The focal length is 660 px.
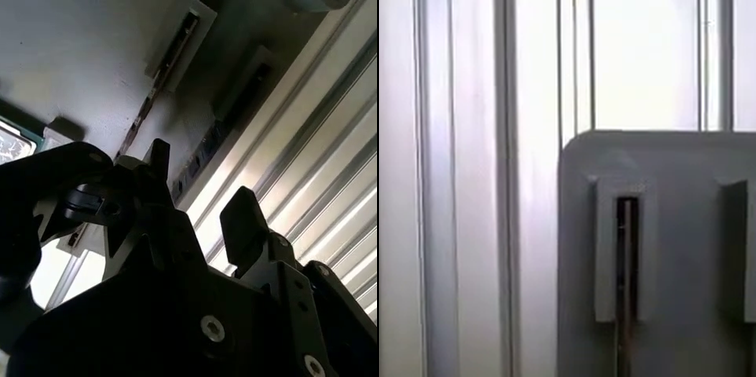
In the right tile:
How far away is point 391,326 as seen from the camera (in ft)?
0.591

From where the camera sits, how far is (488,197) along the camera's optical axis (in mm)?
183

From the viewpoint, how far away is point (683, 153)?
177 mm

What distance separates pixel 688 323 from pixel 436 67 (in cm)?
9.9

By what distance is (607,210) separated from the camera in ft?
0.515

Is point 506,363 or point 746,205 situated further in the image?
point 506,363

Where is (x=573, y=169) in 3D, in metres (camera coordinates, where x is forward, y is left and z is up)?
(0.177, -0.002, 0.005)

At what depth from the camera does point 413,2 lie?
0.615 feet

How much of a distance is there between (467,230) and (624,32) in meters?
0.070

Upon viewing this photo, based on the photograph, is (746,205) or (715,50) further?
(715,50)

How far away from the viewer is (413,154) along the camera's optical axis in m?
0.184

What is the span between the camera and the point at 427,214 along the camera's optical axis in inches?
7.20

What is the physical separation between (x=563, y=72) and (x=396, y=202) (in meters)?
0.059

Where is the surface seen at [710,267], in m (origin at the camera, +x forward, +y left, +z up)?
(0.174, -0.038, -0.021)

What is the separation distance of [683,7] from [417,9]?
0.241ft

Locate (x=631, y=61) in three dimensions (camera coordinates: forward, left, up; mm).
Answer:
(187, -18, 34)

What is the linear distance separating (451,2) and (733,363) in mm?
125

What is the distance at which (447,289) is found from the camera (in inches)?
7.13

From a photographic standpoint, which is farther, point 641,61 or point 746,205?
point 641,61

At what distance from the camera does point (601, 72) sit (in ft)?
0.612

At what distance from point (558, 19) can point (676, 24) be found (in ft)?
0.107
